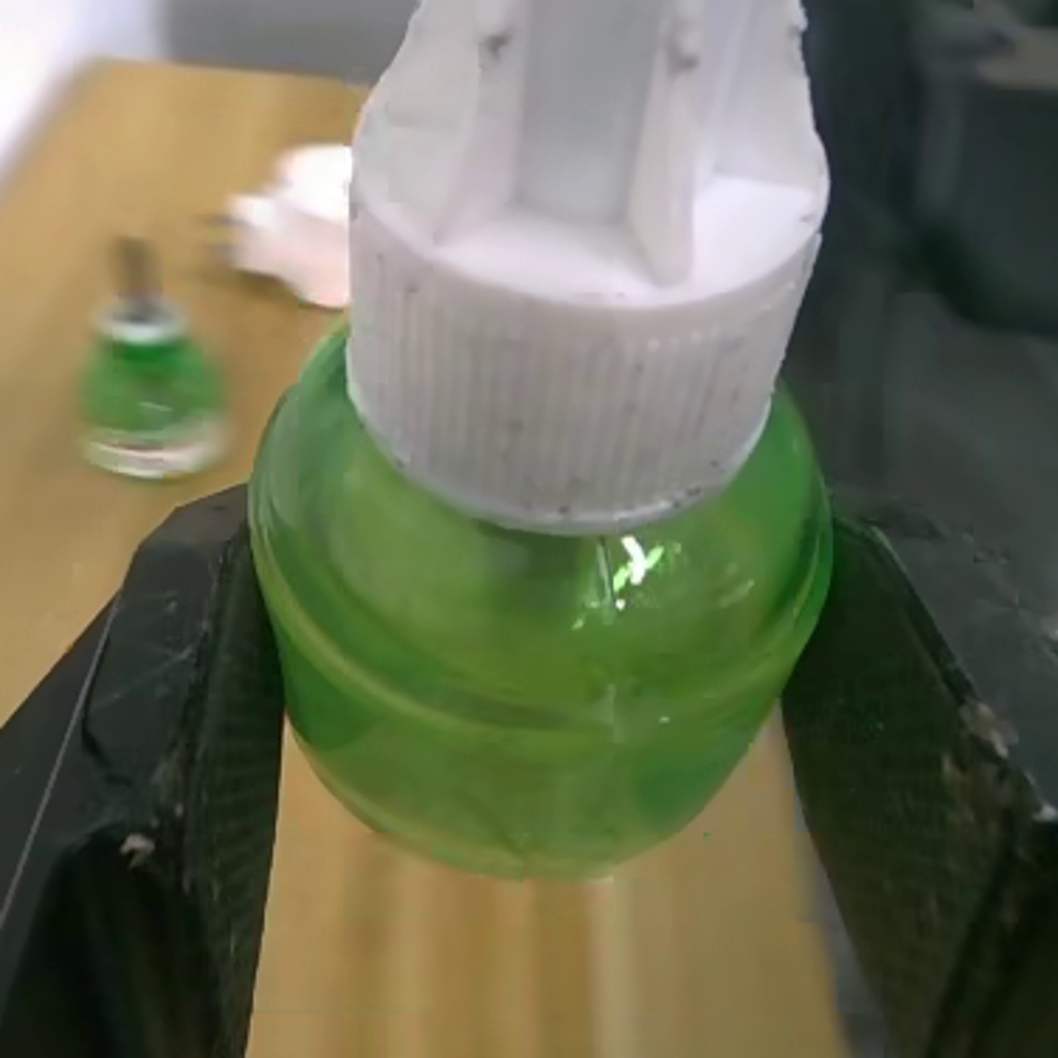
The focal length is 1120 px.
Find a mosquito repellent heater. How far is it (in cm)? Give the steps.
Position in the image: (291, 226)
Edge pixels: (287, 287), (290, 149)
Apparent size = √((290 − 287)² + (287 − 149)²) = 138 px
Physical size ≈ 5.6 cm
Depth = focal length × physical size / apparent size = 1120 × 5.6 / 138 = 45.4 cm
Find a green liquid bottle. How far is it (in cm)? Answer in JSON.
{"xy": [541, 628], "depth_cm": 6.7}
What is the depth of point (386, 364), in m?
0.06
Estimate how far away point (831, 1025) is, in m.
0.25
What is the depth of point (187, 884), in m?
0.06
